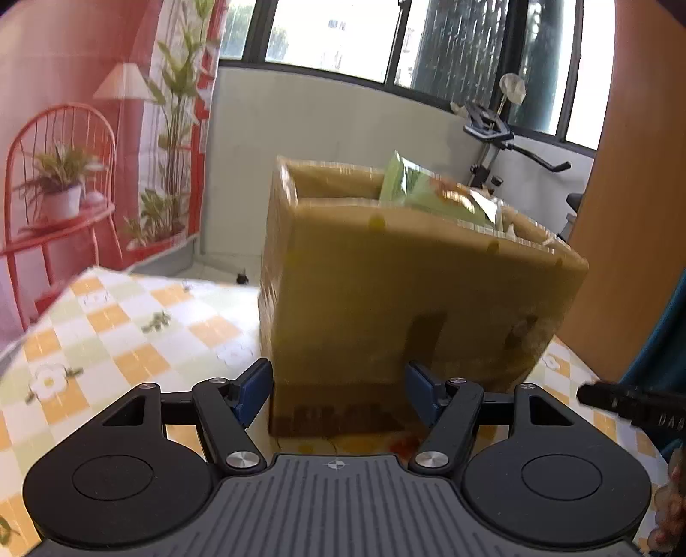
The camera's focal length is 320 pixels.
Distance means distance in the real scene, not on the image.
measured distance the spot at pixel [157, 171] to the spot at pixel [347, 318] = 111 centimeters
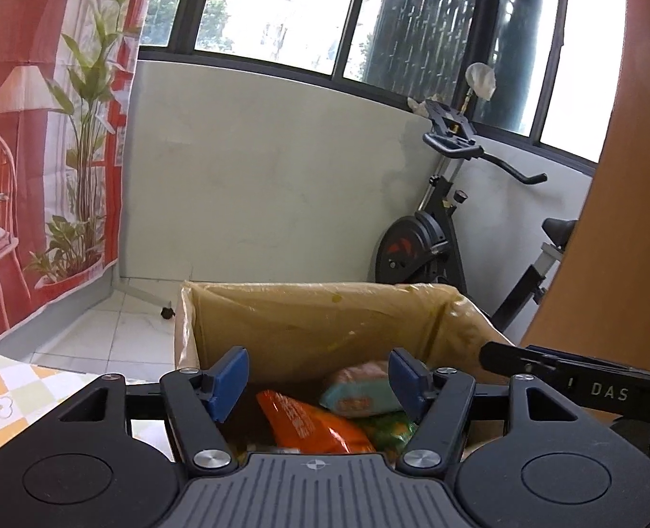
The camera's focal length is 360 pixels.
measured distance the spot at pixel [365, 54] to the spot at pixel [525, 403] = 180 centimeters
